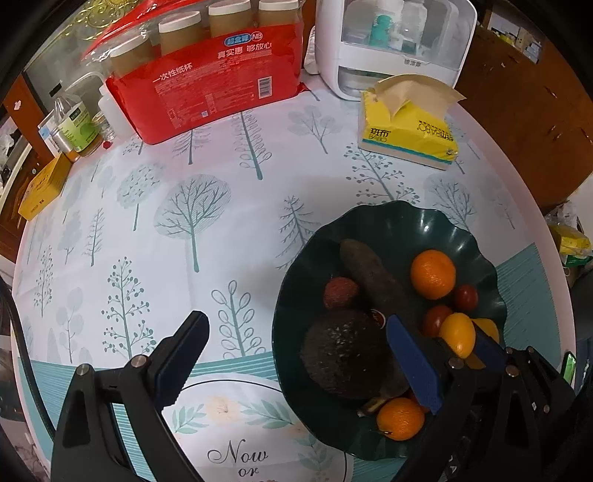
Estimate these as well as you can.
estimated 3D distance, the surface at (218, 257) to the surface at (209, 267): 1.4 centimetres
the surface at (263, 178) vs the surface at (305, 403) nearer camera: The surface at (305, 403)
range the surface at (305, 403) to the surface at (387, 267): 14.0 centimetres
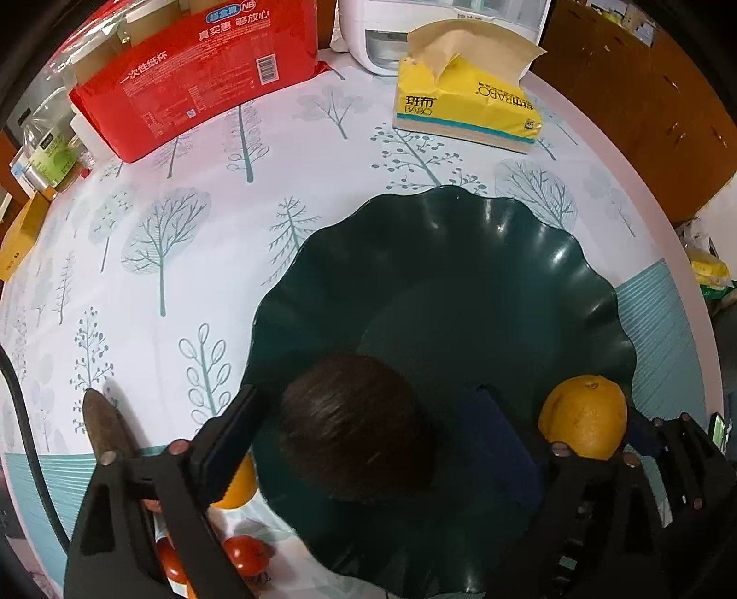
estimated 3D distance, the surface at (579, 143) to the surface at (237, 350): 43.7 centimetres
the surface at (398, 281) vs the surface at (405, 151) nearer camera: The surface at (398, 281)
range the surface at (405, 151) to the surface at (417, 127): 3.4 centimetres
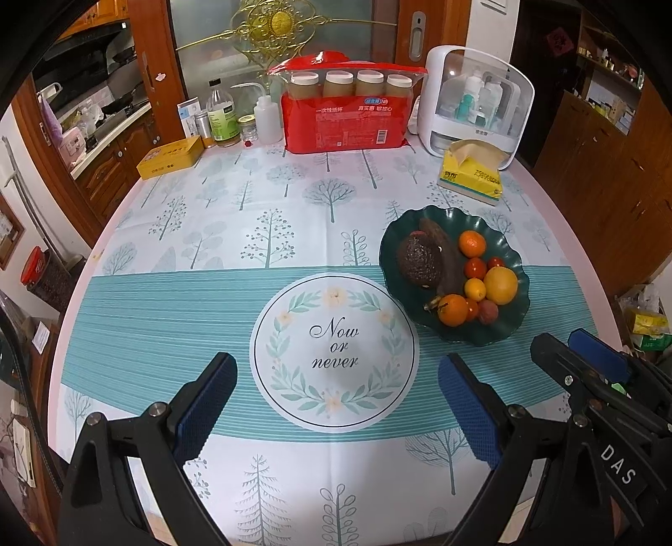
estimated 3D distance, the surface at (385, 264) to the surface at (464, 295): 11.7 centimetres
the surface at (514, 250) vs the surface at (311, 356) nearer camera: The surface at (311, 356)
range the surface at (443, 123) to the surface at (311, 356): 53.7 centimetres
